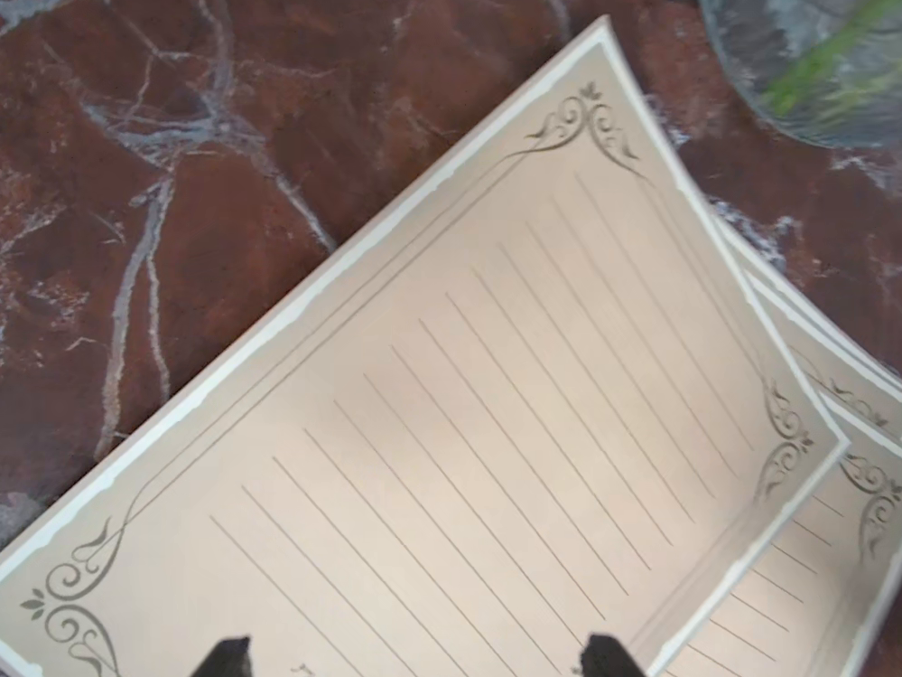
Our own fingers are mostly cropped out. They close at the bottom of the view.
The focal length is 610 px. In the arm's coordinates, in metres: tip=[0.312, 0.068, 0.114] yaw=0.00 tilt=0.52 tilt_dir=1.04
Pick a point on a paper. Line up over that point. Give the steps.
Paper: at (502, 446)
Where the gripper would land: (329, 489)
Error right in the image ≈ 0.058 m
Error up in the image ≈ 0.009 m
Image right, in the arm's axes = (cos(yaw), sin(yaw)) = (cos(0.00), sin(0.00)) = (1.000, 0.000)
Image up, in the arm's axes = (-sin(yaw), cos(yaw)) = (0.000, 1.000)
Move = error right · image right + error up · image up = 0.058 · (1.000, 0.000) + 0.009 · (0.000, 1.000) = (0.058, 0.009) m
Goal = tip + move = (0.312, 0.068) + (0.058, 0.009) = (0.370, 0.077) m
Distance to move = √(0.058² + 0.009²) = 0.059 m
Lined up already (within 0.02 m)? 0.059 ≥ 0.02, so no
